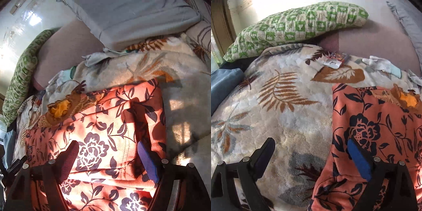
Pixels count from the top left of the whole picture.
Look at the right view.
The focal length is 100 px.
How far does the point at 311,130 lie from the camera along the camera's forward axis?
172 millimetres

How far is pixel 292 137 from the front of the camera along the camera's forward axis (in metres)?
0.162

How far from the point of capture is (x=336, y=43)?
1.198ft

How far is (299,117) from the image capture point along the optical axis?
0.188 m

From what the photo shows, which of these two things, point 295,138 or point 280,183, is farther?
point 295,138

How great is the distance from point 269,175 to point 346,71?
324 millimetres

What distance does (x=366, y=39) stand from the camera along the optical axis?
1.022 feet

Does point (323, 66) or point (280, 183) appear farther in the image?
point (323, 66)

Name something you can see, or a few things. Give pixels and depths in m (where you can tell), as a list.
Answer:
- blue-grey folded cloth [211,95]
- green-and-white checked quilted pillow [297,27]: 0.278 m

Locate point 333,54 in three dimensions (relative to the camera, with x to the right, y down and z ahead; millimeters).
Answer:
(69, -193, 339)

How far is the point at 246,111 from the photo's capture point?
0.198 meters

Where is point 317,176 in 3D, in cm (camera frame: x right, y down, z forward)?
(0.3, 10.6, 12.1)

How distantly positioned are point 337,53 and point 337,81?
16.3 centimetres

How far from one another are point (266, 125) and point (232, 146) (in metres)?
0.097

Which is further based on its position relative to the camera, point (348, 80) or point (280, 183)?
point (348, 80)

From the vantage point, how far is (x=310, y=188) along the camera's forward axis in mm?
108

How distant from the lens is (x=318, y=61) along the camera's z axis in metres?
0.321

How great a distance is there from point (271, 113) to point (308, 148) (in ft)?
0.355
